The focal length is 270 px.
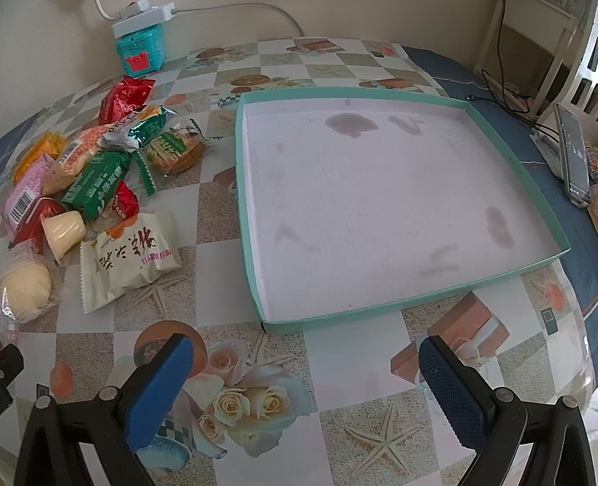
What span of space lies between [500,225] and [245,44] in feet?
1.634

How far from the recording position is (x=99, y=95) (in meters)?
0.339

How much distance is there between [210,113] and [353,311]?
26.3cm

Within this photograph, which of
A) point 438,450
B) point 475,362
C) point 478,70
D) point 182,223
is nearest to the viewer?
point 438,450

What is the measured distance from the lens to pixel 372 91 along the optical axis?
0.864 ft

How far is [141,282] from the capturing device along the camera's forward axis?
0.161m

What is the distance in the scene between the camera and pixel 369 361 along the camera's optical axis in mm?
148

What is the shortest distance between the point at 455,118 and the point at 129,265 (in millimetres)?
394

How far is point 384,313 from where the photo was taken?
0.540ft

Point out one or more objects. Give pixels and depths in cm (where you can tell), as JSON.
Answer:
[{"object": "shallow teal tray", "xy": [423, 294]}, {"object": "stand", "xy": [546, 150]}, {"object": "white packet", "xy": [129, 256], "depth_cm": 15.9}]

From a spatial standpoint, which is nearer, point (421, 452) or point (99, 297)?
point (421, 452)

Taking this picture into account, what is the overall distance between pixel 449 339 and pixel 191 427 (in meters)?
0.174

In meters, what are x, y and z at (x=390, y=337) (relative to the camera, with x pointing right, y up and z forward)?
(0.057, -0.059, 0.156)

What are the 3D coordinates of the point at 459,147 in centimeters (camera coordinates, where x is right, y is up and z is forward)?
(18.3, 11.2, 26.0)

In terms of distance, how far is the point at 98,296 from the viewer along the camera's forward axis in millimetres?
150

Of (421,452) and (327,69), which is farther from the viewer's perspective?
(327,69)

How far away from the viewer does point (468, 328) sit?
0.159 metres

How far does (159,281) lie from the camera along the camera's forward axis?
0.562 ft
